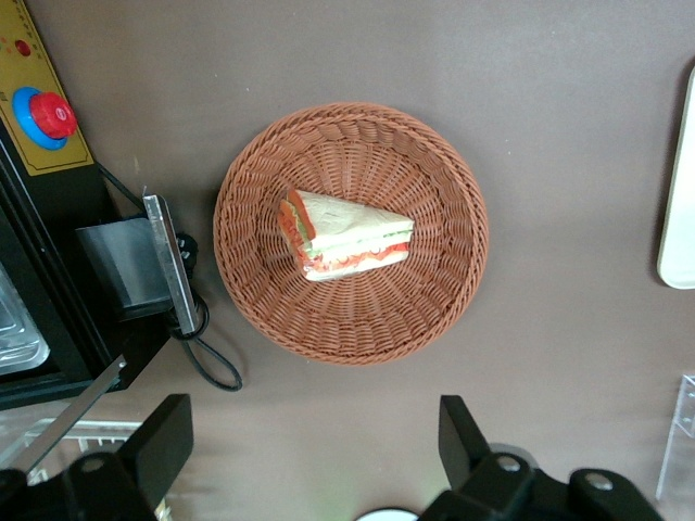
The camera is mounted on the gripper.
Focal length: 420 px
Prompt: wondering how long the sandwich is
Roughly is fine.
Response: 143 mm

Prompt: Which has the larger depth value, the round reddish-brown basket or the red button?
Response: the round reddish-brown basket

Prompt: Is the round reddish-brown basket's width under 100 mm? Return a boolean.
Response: false

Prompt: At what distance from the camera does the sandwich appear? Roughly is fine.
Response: 389 mm

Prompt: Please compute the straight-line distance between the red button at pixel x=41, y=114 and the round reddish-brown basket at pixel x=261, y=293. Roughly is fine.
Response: 273 mm

